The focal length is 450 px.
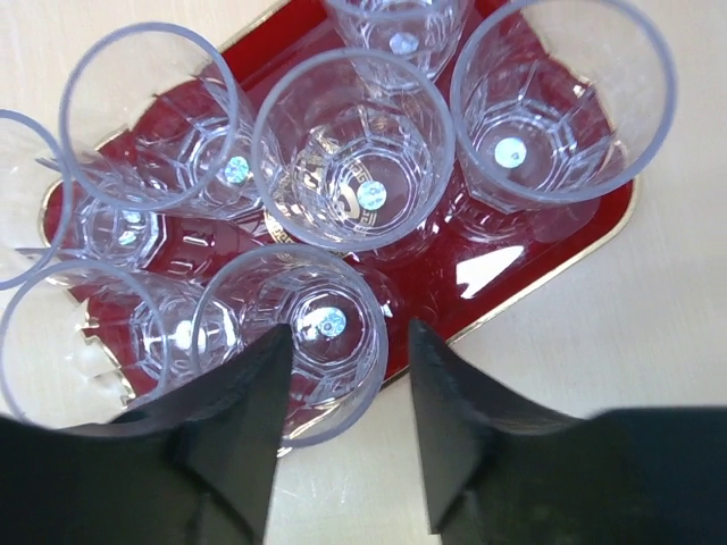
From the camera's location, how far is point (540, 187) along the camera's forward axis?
0.187m

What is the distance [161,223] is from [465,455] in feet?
0.647

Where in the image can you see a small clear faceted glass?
[329, 324]

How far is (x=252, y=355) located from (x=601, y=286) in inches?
6.19

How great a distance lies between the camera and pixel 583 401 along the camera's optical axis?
0.195m

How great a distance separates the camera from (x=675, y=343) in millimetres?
192

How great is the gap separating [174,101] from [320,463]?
0.176m

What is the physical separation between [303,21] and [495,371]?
184 millimetres

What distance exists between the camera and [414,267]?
204 mm

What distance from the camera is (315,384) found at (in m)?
0.202

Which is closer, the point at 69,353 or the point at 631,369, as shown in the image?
the point at 631,369

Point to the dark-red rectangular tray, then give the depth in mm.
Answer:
(545, 256), 194 mm

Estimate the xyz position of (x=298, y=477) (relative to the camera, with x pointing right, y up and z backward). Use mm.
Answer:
(-32, -95, -209)

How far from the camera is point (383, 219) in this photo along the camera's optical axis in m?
0.205

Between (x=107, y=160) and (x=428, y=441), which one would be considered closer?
(x=428, y=441)

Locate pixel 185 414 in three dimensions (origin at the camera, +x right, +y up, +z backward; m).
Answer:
(-0.031, -0.024, -0.076)

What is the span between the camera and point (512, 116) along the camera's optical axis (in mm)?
190

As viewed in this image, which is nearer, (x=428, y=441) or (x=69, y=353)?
(x=428, y=441)

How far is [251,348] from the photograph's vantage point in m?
0.119
